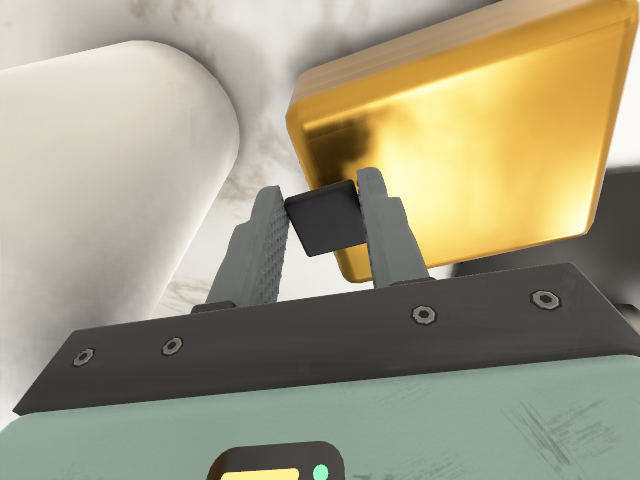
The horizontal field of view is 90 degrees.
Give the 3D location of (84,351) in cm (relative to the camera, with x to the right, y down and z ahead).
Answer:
(-5.1, 2.4, 7.0)

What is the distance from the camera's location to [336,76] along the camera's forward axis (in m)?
0.172

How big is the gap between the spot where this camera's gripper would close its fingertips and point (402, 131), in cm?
5.1

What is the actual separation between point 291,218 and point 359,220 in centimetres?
3.2

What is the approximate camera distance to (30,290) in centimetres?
8.2

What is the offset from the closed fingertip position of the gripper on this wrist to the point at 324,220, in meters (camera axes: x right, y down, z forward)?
(0.001, 0.012, 0.000)

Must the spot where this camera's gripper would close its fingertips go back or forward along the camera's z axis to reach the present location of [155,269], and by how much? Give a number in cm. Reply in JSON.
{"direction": "back", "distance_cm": 2.2}

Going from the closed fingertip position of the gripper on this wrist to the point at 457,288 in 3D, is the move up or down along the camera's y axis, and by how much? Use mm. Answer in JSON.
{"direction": "down", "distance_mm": 30}

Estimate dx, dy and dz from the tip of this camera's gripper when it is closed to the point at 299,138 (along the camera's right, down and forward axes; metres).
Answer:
(-0.011, -0.030, 0.010)

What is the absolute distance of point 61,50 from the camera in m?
0.226

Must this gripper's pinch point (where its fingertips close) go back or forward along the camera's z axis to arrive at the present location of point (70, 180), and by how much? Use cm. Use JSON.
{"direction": "back", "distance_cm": 5.1}

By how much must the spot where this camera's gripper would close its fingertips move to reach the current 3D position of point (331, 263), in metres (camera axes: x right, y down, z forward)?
(0.012, 0.046, 0.191)

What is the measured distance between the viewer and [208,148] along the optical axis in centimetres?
18.9

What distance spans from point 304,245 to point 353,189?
3.9cm

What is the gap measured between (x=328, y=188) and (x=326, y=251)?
0.112ft

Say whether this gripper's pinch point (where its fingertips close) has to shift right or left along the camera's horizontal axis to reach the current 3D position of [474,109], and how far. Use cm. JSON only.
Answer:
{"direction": "right", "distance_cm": 7.2}

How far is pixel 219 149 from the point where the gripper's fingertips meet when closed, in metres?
0.093

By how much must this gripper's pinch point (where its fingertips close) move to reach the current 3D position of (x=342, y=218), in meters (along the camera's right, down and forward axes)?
(0.010, 0.011, -0.001)

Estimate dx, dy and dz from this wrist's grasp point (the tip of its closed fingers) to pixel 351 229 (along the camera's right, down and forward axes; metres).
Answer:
(0.014, 0.016, 0.003)

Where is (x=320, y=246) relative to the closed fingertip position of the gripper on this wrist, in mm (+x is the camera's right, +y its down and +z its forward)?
(0, 24, 9)
